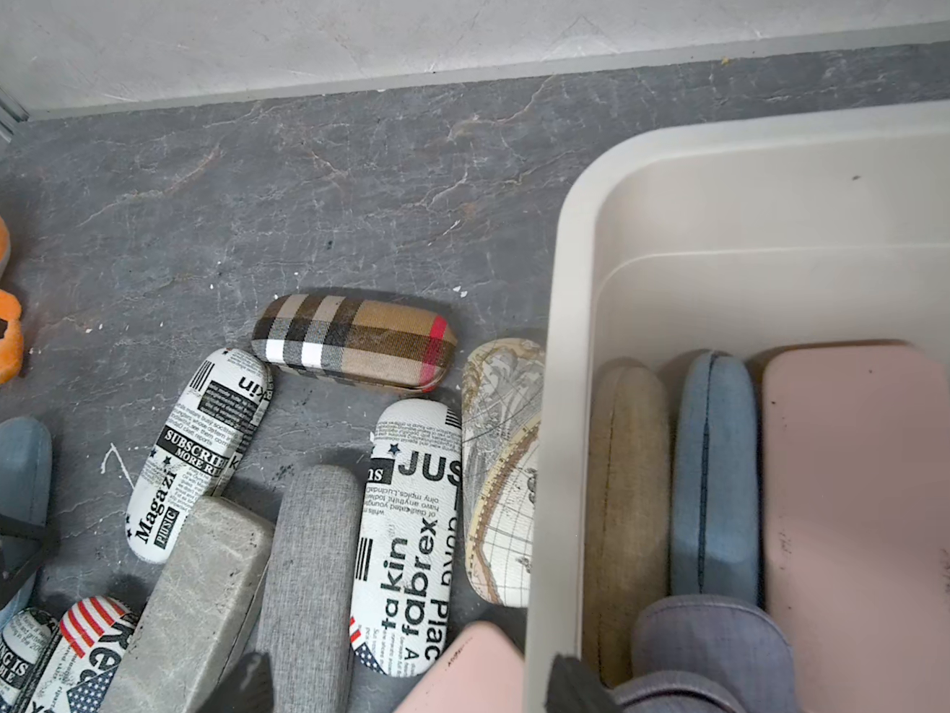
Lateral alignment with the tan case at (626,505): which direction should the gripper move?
right
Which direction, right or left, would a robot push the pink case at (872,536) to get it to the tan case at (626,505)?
left
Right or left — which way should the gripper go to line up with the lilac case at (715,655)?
right
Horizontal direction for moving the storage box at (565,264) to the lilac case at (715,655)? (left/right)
right
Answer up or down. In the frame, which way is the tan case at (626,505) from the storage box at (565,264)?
down
